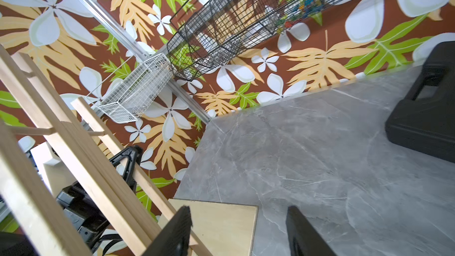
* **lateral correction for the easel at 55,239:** left
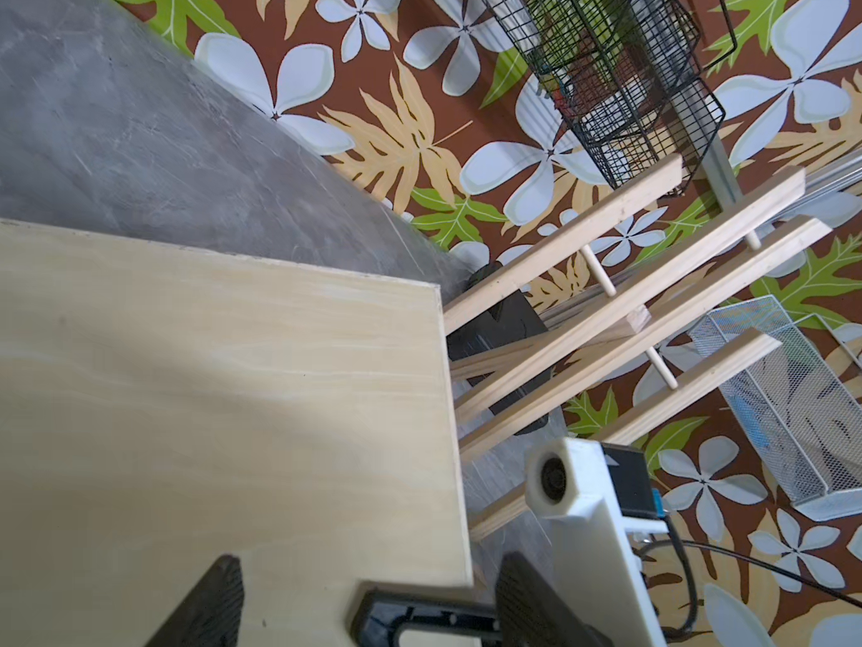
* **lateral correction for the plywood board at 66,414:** left
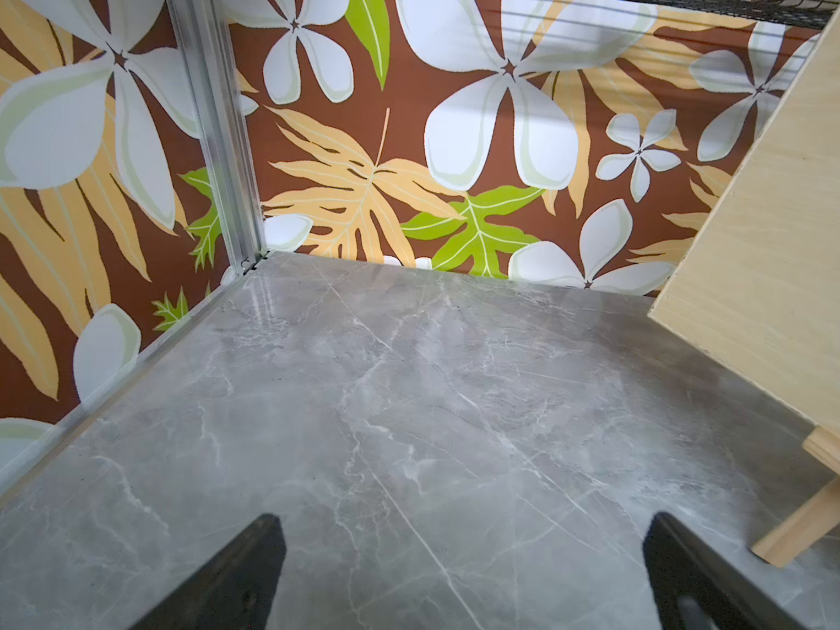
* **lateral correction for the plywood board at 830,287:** right
